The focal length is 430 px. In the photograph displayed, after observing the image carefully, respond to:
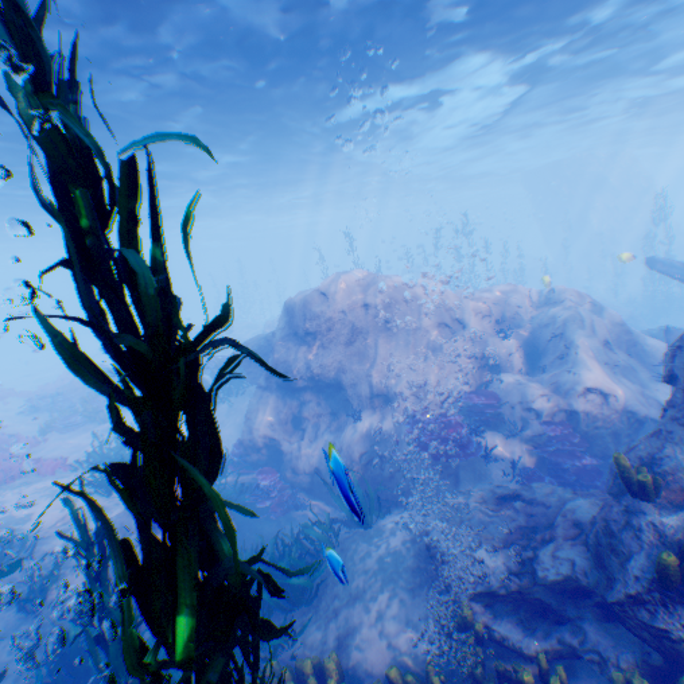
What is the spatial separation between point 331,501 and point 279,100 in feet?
49.9

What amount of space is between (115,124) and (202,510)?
1980cm

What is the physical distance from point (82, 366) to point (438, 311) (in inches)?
486

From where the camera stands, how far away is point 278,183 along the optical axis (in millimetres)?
33844

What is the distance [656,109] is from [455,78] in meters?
19.7

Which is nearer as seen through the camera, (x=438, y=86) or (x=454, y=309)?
(x=454, y=309)

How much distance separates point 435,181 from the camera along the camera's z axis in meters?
44.8

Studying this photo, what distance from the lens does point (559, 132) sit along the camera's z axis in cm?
3069

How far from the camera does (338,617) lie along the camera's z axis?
285 inches

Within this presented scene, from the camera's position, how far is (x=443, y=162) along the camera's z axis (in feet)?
116

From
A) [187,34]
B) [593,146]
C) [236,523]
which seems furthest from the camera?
[593,146]

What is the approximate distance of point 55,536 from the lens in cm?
1091

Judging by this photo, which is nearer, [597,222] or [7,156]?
[7,156]

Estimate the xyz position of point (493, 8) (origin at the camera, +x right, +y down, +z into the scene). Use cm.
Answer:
(450, -992, 1268)

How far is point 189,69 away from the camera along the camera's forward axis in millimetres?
13561

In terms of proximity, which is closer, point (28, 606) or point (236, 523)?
point (28, 606)

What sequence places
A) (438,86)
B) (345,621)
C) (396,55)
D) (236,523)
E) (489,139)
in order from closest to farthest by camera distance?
1. (345,621)
2. (236,523)
3. (396,55)
4. (438,86)
5. (489,139)

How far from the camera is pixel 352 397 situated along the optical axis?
509 inches

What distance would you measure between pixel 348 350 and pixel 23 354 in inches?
2357

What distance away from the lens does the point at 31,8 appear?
9.69 meters

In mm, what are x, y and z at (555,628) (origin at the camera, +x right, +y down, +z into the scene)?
(2762, 3702, 5653)

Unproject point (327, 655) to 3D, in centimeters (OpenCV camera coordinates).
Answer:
(-22, 480, 670)

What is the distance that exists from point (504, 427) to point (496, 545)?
4.42 m
